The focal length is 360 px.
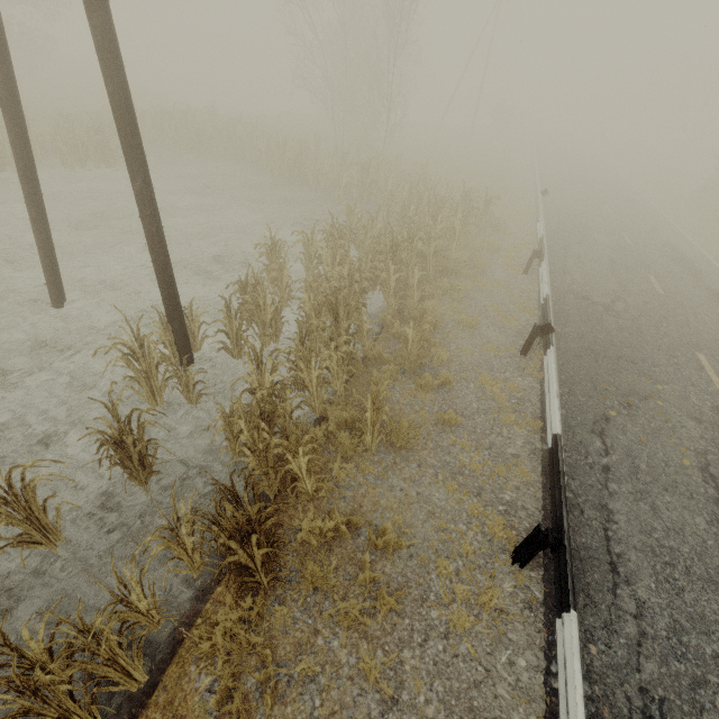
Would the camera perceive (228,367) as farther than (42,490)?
Yes

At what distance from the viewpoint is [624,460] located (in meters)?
6.19

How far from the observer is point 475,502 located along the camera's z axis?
5.46m

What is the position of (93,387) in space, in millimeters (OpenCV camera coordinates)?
(-4922, 510, 6660)

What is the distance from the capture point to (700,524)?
5367mm

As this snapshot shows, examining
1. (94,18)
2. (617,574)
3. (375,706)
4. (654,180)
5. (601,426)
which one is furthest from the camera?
(654,180)

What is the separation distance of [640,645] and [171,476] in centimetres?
641

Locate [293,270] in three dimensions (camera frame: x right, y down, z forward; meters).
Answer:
(-2.02, -2.74, 11.04)

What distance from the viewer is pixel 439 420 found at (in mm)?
6648

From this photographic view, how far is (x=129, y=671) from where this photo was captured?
3.54 meters

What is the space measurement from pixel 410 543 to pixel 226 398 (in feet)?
13.7

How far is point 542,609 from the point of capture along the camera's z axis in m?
4.40

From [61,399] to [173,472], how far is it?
108 inches

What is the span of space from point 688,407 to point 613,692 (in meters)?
6.07

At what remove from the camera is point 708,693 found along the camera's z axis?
12.5 feet

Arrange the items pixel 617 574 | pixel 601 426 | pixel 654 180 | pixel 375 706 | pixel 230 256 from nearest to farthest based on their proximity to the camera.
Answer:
pixel 375 706, pixel 617 574, pixel 601 426, pixel 230 256, pixel 654 180

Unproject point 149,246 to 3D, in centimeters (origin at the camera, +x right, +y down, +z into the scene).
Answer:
(-326, -176, 560)

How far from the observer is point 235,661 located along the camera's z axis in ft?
12.3

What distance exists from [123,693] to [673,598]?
253 inches

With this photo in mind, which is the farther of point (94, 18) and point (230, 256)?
point (230, 256)

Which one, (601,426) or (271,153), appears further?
(271,153)
